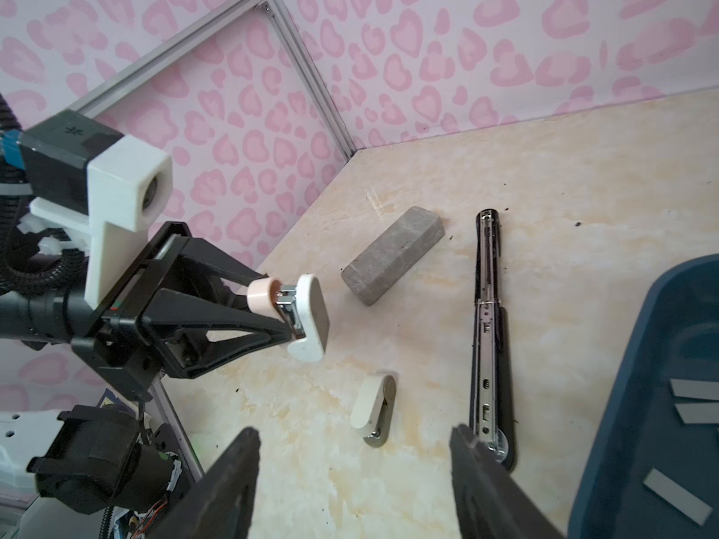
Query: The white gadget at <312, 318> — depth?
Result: About 7.2 in.
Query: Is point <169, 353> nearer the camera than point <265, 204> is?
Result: Yep.
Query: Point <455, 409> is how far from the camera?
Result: About 11.6 in.
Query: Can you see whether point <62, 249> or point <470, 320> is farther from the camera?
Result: Point <470, 320>.
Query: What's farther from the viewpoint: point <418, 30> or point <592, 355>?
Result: Point <418, 30>.
